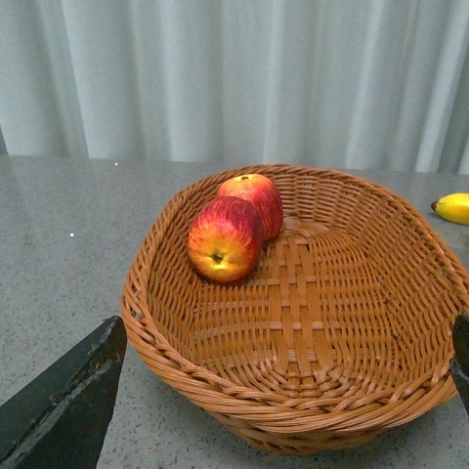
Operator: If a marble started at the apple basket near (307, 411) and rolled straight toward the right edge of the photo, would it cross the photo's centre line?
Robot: no
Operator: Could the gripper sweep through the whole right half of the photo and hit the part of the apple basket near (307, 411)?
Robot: yes
